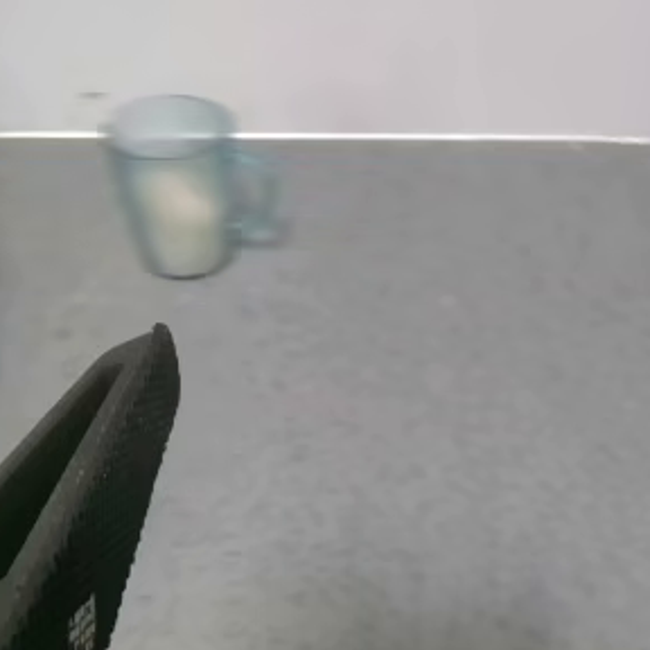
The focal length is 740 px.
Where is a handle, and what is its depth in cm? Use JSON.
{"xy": [258, 229], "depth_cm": 60.4}
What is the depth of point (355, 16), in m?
0.622
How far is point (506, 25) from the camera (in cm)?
64.0
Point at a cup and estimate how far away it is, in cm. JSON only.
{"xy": [197, 188], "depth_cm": 49.2}
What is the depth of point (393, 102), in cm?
68.1
